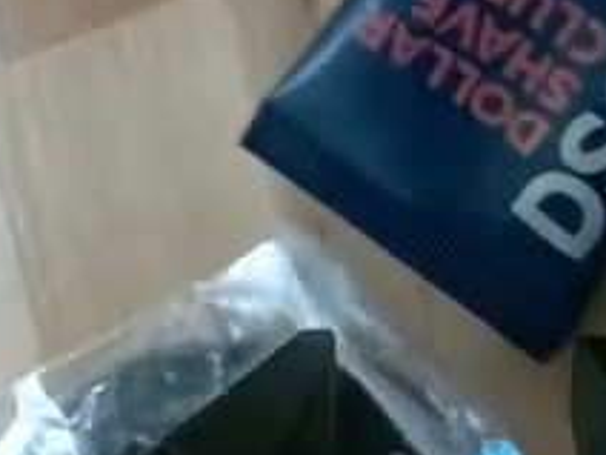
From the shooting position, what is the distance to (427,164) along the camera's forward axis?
0.105m

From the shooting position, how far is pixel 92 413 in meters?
0.138

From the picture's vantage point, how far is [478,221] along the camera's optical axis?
104 millimetres

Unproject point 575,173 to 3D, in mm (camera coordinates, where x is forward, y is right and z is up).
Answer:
(99, 30, 6)

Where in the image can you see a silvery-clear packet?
(95, 419)

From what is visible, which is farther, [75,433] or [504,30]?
[75,433]

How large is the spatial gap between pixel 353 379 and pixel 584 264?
0.109ft

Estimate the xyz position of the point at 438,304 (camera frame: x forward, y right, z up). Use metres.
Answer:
(0.117, 0.017, -0.010)

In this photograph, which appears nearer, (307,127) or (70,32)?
(307,127)

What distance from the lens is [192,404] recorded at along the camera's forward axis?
5.08 inches

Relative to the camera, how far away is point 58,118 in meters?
0.140

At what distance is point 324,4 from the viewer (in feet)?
0.398

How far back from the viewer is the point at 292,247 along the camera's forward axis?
125 millimetres

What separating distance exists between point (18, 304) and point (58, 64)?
0.037m

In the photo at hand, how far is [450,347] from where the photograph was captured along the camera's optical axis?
0.117 m

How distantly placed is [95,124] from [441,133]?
0.057 meters

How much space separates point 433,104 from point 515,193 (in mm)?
14

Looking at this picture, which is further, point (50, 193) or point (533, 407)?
point (50, 193)
